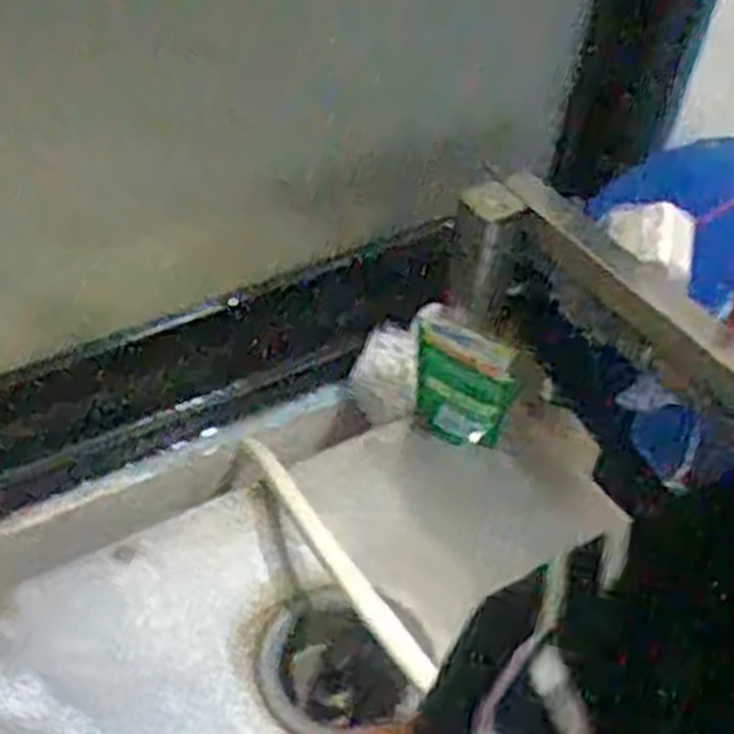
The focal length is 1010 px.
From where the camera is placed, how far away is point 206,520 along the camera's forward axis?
2.692 ft

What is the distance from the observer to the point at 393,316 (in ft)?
3.088

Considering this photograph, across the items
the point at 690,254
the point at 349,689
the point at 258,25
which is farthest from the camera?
the point at 690,254

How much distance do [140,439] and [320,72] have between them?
1.191ft

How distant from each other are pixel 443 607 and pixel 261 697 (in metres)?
0.158

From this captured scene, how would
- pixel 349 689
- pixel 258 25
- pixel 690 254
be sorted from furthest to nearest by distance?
pixel 690 254, pixel 349 689, pixel 258 25

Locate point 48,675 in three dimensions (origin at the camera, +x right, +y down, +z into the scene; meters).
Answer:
(-0.233, 0.226, 0.724)

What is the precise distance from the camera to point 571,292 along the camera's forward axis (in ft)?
2.688

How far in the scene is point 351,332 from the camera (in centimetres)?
92.4

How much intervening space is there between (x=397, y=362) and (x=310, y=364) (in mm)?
79

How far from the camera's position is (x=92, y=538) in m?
0.878

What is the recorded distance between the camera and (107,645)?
73.8cm

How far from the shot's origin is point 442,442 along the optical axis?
0.883 m

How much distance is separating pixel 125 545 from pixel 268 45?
402mm

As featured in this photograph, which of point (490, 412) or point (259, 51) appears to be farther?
point (490, 412)

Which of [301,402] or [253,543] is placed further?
[301,402]

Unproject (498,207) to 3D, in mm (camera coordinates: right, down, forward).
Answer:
(104, -127, 819)

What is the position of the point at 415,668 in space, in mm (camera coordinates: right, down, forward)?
(31, 199, 673)

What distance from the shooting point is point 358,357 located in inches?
36.46

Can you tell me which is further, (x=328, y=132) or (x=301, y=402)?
(x=301, y=402)

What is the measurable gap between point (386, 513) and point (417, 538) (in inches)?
1.27

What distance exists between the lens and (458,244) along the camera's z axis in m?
0.856

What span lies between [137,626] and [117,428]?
193mm
